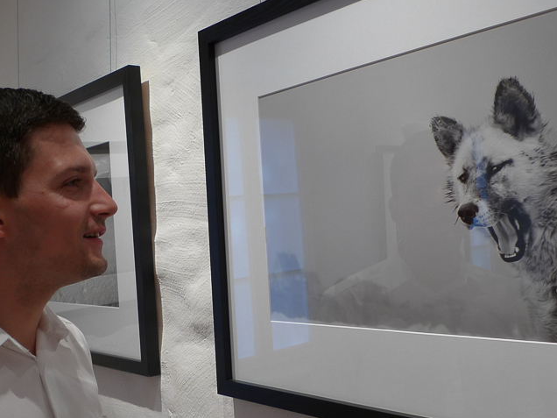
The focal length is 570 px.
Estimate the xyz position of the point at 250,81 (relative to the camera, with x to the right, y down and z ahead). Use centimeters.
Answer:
(-5, -23, 107)

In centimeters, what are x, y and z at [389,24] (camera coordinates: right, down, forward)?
(16, -27, 87)

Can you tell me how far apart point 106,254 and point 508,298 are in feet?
3.16

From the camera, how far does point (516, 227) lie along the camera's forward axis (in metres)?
0.74

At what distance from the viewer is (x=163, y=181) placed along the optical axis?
1292 millimetres

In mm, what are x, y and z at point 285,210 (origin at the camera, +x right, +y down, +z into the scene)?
(12, 4, 998)

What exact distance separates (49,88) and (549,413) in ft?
4.99

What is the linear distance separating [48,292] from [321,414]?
0.48 m

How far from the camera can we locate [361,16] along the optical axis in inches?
35.5

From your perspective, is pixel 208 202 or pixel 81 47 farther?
pixel 81 47

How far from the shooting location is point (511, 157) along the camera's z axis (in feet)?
2.46

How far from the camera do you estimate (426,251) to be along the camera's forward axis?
823mm

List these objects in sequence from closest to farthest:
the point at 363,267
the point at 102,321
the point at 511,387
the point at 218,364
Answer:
the point at 511,387 → the point at 363,267 → the point at 218,364 → the point at 102,321

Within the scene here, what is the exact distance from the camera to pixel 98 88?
141 cm

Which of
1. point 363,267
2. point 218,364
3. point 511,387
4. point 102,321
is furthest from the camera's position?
point 102,321

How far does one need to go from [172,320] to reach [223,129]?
0.46 metres

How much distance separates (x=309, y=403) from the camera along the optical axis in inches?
37.1

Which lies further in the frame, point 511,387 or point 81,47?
point 81,47

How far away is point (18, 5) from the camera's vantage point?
180 centimetres

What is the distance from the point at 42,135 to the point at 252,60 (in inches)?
15.9

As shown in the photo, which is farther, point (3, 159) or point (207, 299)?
point (207, 299)

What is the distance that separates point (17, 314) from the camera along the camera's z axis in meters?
0.86

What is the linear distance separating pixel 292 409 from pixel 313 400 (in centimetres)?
6
